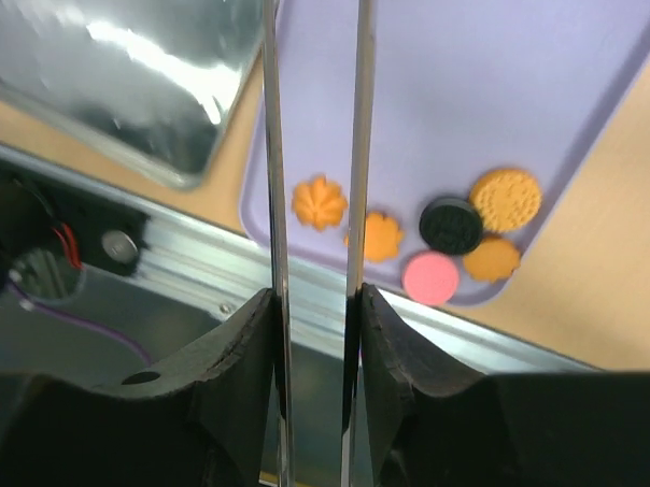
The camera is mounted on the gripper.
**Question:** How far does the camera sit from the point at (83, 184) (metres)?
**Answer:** around 0.347 meters

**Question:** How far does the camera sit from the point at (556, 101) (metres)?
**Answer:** around 0.274 meters

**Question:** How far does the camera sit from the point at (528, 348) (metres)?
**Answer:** around 0.380 meters

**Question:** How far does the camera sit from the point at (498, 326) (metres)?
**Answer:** around 0.370 meters

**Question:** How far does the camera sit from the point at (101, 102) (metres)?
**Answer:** around 0.312 meters

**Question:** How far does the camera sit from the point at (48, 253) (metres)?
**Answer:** around 0.387 meters

